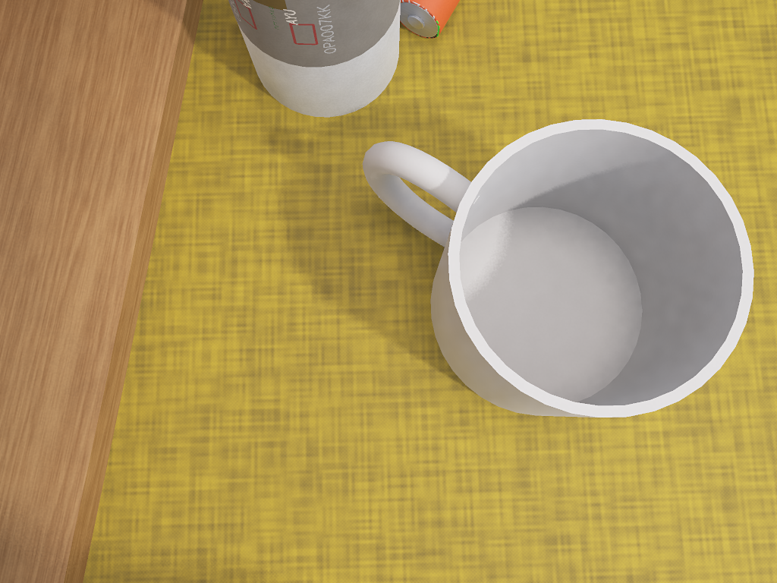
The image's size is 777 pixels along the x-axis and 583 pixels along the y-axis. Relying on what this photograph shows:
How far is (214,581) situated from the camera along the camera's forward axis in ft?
0.79

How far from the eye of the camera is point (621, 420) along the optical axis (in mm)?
249

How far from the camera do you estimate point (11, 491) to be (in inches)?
9.02

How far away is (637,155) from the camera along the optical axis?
198mm

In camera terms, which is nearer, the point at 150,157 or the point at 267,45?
the point at 267,45

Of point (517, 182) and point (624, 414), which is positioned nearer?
point (624, 414)

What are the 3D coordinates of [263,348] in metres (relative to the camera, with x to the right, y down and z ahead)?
(-0.047, 0.021, 0.254)

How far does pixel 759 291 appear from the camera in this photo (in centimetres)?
25.8

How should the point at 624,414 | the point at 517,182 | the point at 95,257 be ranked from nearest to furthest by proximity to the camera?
the point at 624,414, the point at 517,182, the point at 95,257

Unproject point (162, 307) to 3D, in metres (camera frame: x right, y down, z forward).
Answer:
(-0.087, 0.006, 0.257)

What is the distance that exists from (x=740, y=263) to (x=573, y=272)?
7.7 centimetres

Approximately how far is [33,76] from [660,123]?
0.24m

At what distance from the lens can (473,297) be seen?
25.3cm

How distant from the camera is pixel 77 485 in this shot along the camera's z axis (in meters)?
0.23

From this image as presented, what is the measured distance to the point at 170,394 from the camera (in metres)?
0.25

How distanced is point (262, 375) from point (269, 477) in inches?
1.47

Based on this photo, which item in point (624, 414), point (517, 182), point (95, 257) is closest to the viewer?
point (624, 414)

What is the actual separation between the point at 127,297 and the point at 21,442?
0.06 meters

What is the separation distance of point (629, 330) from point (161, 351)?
0.18 metres

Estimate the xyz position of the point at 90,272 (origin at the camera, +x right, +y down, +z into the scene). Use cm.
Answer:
(-10.8, -0.7, 24.3)

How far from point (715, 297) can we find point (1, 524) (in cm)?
24.0

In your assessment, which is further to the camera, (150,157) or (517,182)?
(150,157)

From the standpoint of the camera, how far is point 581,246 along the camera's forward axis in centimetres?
25.7
